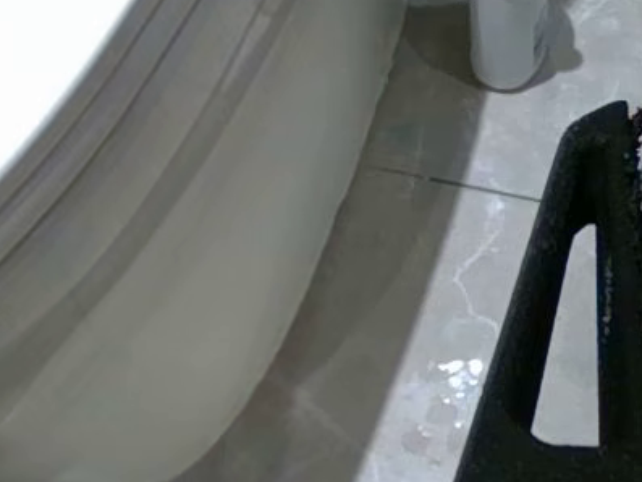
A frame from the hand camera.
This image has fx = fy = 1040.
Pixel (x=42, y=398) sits 61.0 centimeters from the camera.
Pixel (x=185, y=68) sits 44.8 centimeters from the camera.
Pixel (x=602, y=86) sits 87.5 centimeters from the camera.
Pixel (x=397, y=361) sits 78.3 centimeters from the camera.
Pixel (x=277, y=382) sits 78.8 centimeters from the camera.
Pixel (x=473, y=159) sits 85.8 centimeters from the camera.
